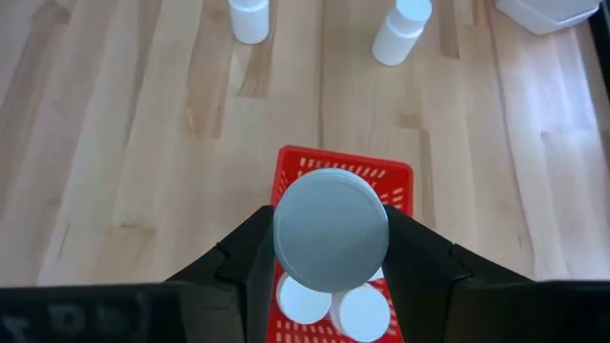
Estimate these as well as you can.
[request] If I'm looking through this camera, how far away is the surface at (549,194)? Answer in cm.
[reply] approx. 32.6 centimeters
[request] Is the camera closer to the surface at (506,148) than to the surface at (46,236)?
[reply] no
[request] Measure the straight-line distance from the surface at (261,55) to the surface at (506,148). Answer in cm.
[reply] approx. 28.8 centimeters
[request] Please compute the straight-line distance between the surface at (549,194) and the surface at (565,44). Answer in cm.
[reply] approx. 20.5 centimeters
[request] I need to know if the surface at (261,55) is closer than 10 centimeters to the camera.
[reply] no
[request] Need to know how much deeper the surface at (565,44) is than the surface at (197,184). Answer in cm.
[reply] approx. 9.0 centimeters
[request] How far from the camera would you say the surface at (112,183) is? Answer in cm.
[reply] approx. 28.8 centimeters
